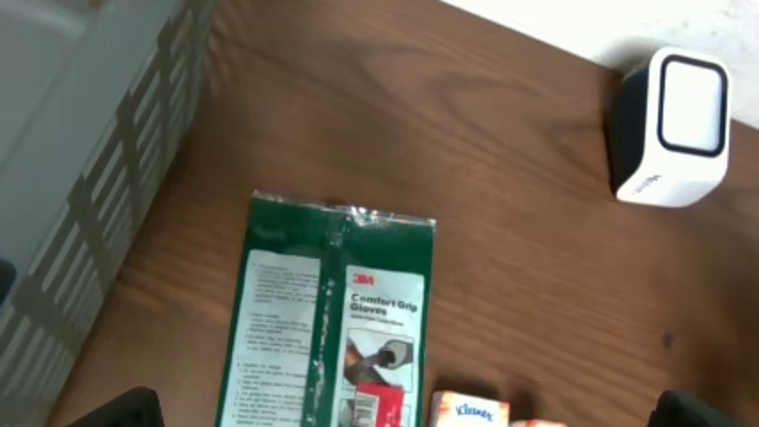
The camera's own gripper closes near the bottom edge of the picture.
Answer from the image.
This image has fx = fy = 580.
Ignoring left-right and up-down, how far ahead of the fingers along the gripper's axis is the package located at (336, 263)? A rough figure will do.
295 millimetres.
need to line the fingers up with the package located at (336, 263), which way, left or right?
Left.
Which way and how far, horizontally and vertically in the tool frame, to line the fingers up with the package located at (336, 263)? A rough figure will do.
48 millimetres left, 145 millimetres down.
